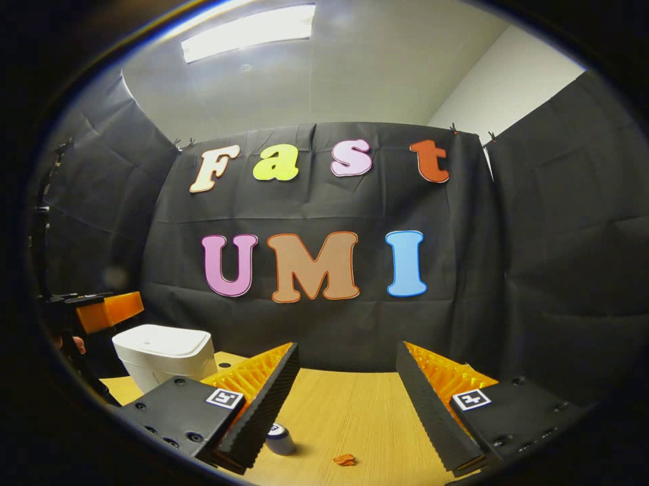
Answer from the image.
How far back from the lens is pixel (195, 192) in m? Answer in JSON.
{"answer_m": 1.006}
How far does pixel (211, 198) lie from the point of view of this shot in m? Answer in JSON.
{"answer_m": 0.967}
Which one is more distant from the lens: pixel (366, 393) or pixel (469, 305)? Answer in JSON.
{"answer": "pixel (469, 305)"}
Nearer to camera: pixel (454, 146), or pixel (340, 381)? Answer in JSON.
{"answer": "pixel (340, 381)"}
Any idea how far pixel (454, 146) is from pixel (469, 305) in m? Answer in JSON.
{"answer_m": 0.917}
